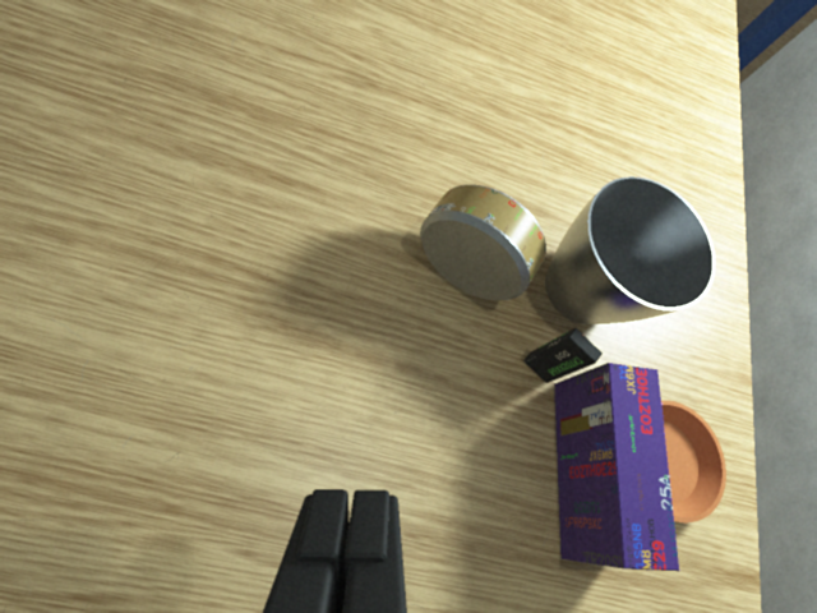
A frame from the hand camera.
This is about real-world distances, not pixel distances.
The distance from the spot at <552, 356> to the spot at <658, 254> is 12.3 cm.
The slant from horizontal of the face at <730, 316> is 0°.
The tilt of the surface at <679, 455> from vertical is 90°.
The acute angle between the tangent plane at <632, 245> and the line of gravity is 14°.
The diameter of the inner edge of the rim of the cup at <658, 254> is 9.5 cm.
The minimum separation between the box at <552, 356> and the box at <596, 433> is 0.5 cm.
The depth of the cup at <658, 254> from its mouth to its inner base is 8.2 cm.
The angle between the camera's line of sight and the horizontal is 65°.
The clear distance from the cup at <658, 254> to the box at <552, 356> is 2.8 cm.
